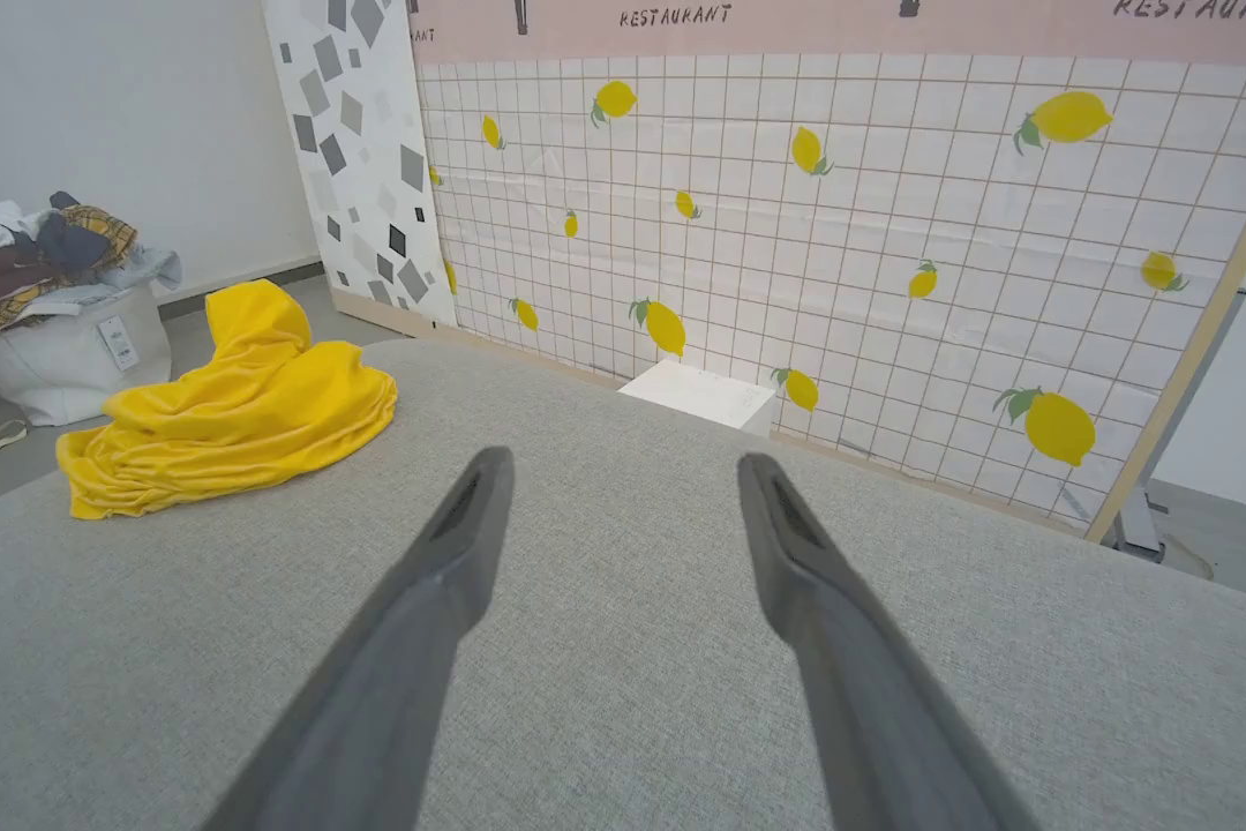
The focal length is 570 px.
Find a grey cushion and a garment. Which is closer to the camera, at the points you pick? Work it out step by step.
Grey cushion: at (94, 650), depth ~ 27.2 cm
Garment: at (212, 434), depth ~ 34.5 cm
Comparison: 27.2 < 34.5
Closer: grey cushion
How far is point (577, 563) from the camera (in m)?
0.305
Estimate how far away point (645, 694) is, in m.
0.239
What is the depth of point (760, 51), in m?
0.748
